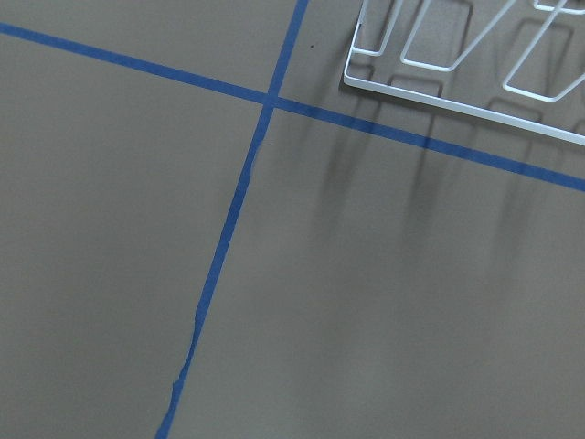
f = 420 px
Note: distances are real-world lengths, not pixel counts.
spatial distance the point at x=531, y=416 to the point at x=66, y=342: 38.9 centimeters
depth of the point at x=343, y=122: 36.5 centimeters
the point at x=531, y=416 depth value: 33.2 centimeters
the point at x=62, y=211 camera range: 37.7 centimeters
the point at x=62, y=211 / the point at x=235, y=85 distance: 19.1 centimeters
